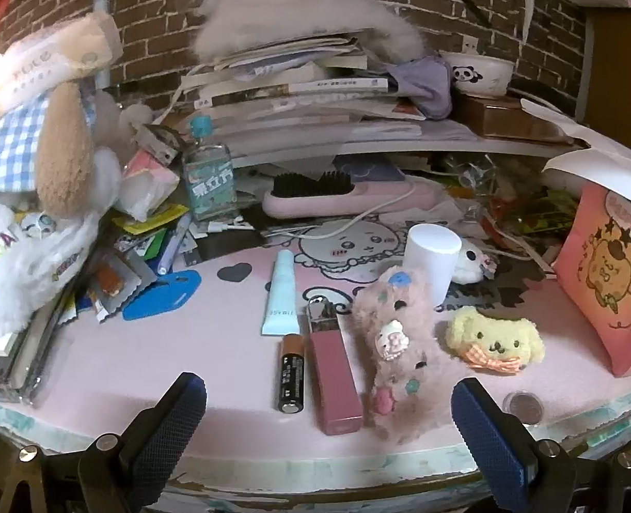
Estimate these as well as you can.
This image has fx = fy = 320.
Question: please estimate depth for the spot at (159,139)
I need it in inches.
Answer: 10.8

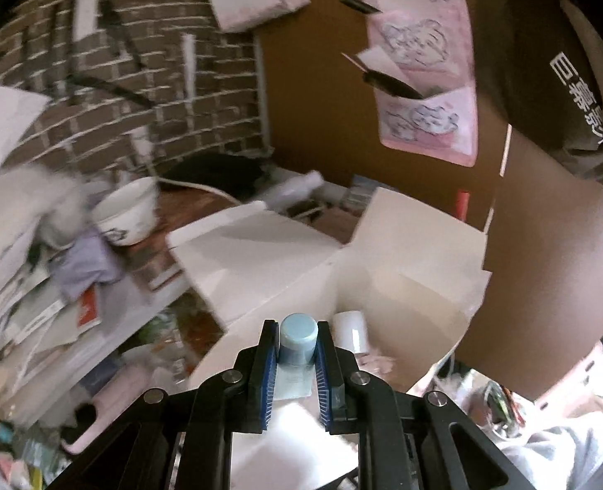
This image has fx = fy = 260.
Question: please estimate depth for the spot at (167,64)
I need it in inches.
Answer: 17.2

